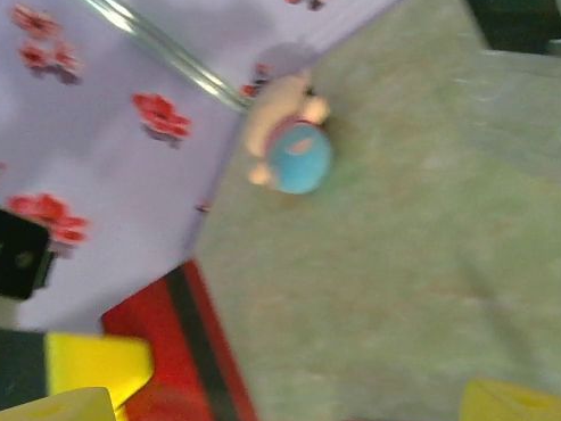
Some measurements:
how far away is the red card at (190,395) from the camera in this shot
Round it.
Approximately 0.17 m.
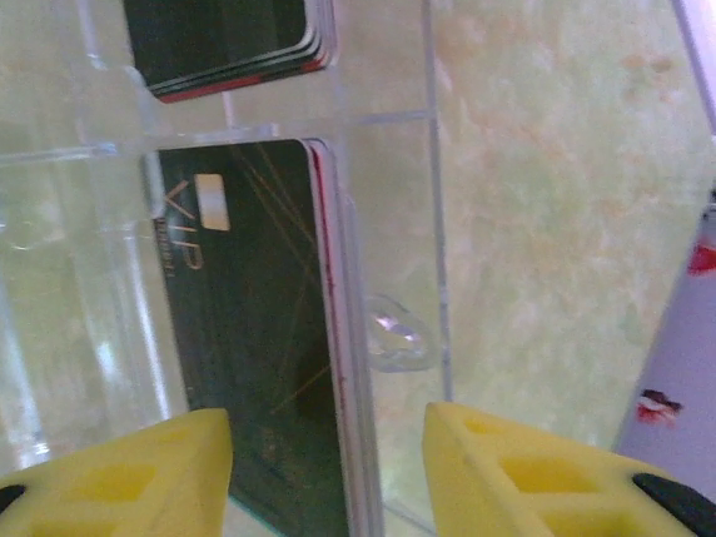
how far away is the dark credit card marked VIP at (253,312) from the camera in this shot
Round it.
Approximately 0.09 m.
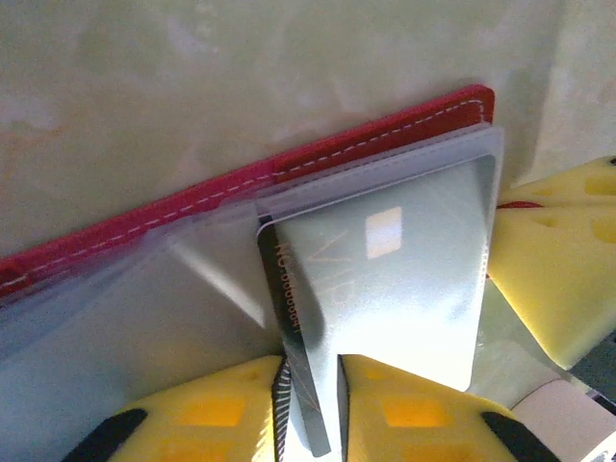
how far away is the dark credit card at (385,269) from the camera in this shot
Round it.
Approximately 0.08 m.
